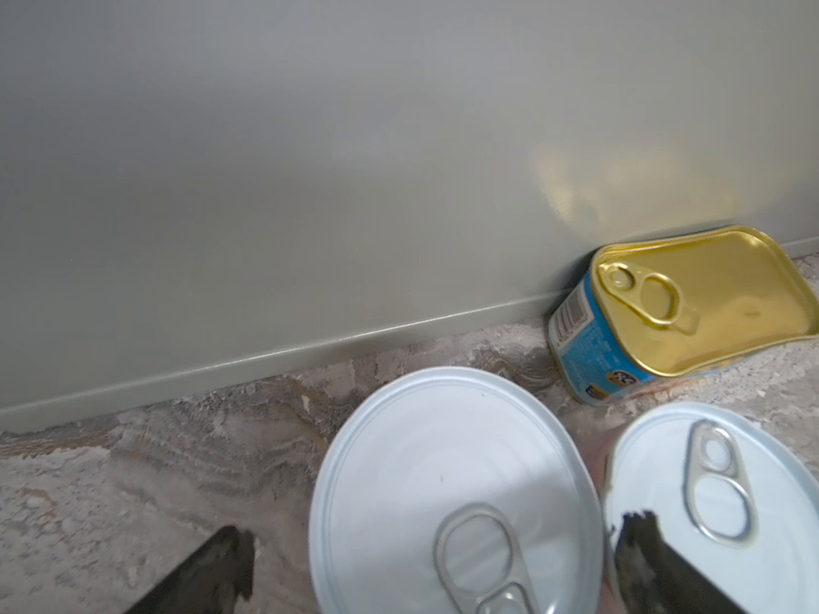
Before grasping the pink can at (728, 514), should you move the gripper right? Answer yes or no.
yes
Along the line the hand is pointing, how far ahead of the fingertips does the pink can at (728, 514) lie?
about 1.2 centimeters
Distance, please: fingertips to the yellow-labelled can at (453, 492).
about 1.4 centimeters
